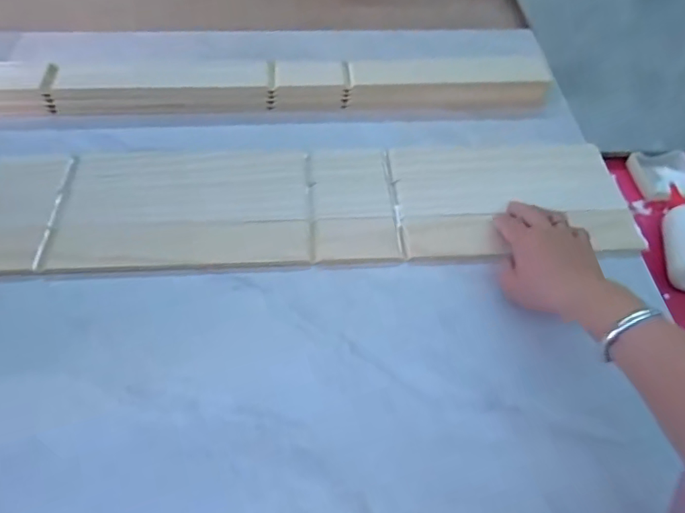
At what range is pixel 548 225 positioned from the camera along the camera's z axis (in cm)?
51.8

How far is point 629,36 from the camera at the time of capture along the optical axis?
843mm

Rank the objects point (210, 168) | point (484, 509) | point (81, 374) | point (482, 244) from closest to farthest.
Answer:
1. point (484, 509)
2. point (81, 374)
3. point (482, 244)
4. point (210, 168)

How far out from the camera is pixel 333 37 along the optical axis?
763 mm

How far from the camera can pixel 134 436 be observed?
1.451 feet

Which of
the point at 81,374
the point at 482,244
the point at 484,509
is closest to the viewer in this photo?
the point at 484,509

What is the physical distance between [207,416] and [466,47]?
60.7 cm

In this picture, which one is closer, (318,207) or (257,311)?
(257,311)

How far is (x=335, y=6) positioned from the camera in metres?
0.949

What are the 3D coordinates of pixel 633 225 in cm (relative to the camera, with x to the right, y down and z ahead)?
(33.5, -3.6, 58.2)

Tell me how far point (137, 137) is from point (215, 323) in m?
0.304

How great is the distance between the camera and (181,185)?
61.7 centimetres

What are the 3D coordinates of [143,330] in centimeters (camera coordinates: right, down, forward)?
(-19.3, 7.2, 49.9)

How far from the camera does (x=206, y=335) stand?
1.617 feet

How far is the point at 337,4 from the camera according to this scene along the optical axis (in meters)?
0.947

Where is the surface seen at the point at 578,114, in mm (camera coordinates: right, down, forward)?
(354, -214, 759)

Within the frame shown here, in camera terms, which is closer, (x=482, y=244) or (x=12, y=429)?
(x=12, y=429)

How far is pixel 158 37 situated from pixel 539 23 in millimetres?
688

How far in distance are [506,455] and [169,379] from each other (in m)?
0.310

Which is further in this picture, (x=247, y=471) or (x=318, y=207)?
(x=318, y=207)

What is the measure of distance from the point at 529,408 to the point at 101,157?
22.17 inches

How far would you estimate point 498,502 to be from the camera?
427 millimetres

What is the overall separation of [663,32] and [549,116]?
32.7 cm
